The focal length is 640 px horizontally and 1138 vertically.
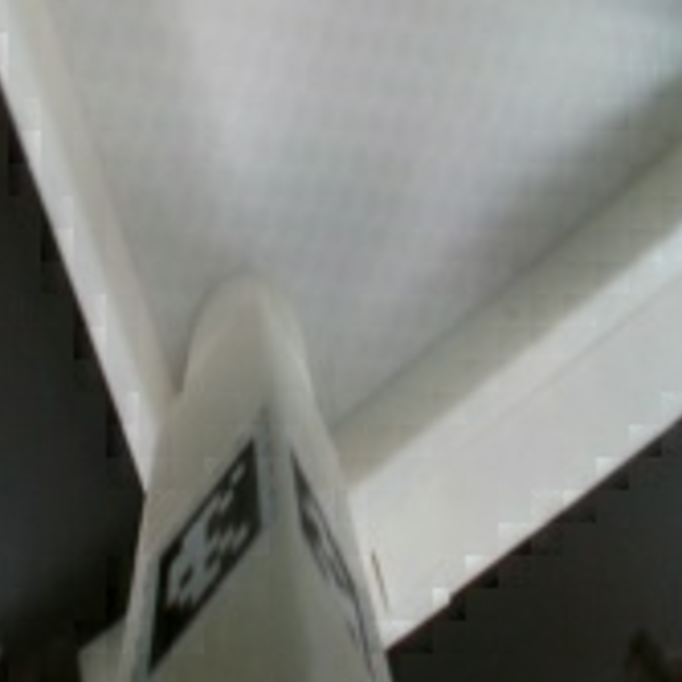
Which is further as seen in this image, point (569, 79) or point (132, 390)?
point (569, 79)

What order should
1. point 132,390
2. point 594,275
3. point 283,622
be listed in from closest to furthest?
point 283,622 → point 132,390 → point 594,275

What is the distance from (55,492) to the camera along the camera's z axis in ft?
0.588

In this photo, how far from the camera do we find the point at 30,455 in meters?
0.177

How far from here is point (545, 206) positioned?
18.4 centimetres

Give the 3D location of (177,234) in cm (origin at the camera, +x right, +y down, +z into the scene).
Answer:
(-4.4, -1.6, 17.1)

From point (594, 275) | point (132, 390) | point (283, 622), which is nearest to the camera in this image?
point (283, 622)

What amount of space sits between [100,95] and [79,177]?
2.2cm

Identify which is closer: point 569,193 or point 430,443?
point 430,443

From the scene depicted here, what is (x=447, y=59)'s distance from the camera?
174mm

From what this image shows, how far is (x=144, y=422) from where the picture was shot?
0.496 ft

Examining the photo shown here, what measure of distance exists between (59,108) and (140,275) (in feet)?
0.114

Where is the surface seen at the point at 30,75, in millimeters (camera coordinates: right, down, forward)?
(-66, -32, 135)

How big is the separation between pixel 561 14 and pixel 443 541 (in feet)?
0.278

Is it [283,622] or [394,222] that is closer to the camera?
[283,622]

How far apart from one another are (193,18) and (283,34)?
2.3cm

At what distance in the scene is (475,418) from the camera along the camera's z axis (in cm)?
16.5

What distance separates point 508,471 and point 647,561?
7.2 cm

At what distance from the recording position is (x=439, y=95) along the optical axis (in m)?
0.175

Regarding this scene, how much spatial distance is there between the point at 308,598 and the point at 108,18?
119 millimetres

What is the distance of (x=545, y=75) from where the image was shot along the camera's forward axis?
0.584 ft

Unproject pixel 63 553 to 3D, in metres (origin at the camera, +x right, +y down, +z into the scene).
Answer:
(-0.080, 0.034, 0.183)

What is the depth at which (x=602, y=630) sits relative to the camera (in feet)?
0.697
